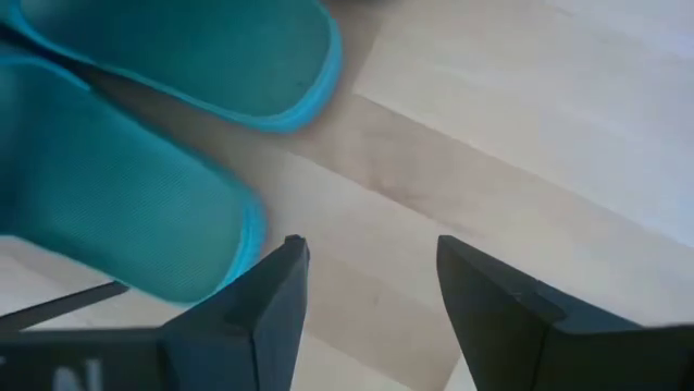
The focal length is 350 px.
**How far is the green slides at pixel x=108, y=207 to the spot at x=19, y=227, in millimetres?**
57

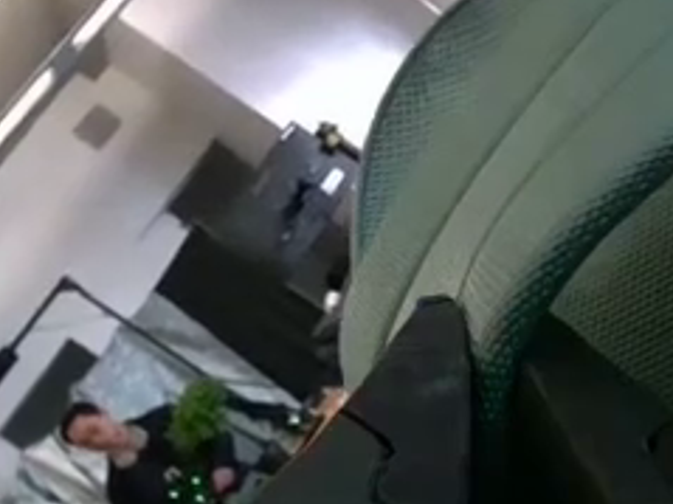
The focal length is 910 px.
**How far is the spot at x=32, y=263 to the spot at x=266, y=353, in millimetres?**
1258

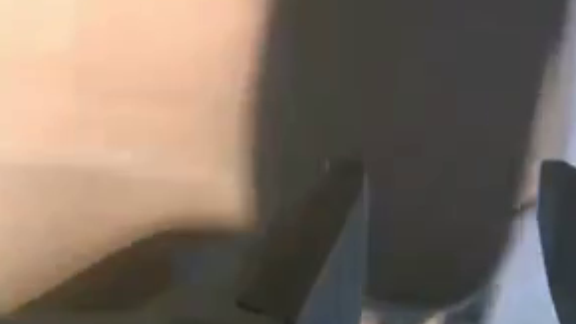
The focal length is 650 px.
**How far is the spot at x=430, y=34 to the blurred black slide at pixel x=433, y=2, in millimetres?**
11

